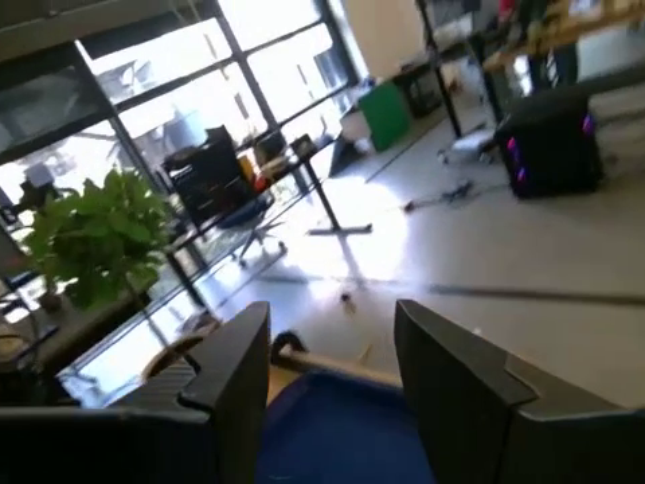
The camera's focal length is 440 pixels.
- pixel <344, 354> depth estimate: 2.31 m
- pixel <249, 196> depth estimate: 2.76 m
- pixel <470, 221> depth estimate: 3.04 m
